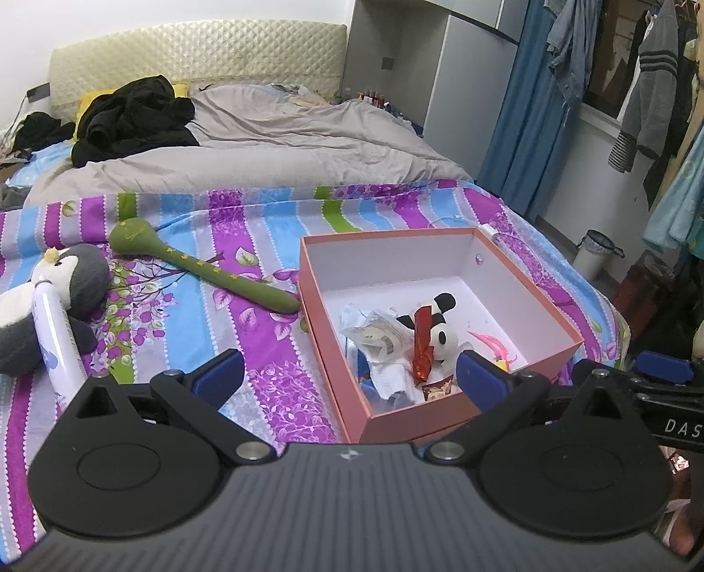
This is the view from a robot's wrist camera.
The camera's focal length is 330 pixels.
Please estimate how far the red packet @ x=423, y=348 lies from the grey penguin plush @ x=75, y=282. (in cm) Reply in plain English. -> About 53.9 cm apart.
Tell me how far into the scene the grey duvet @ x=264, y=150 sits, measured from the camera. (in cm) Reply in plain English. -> It's roughly 78.9 cm from the lens.
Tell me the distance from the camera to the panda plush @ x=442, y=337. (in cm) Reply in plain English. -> Looks like 44.8 cm.
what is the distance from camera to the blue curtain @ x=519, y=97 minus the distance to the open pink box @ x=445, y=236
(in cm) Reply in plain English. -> 135.2 cm more distance.
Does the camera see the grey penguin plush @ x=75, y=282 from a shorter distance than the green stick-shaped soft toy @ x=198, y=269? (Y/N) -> Y
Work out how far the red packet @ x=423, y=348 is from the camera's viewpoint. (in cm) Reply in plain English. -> The camera is 43.6 cm from the red packet @ x=423, y=348.
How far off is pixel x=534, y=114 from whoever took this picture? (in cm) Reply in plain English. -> Roughly 186.7 cm from the viewpoint.
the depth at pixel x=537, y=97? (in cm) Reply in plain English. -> Somewhere near 180.1 cm.
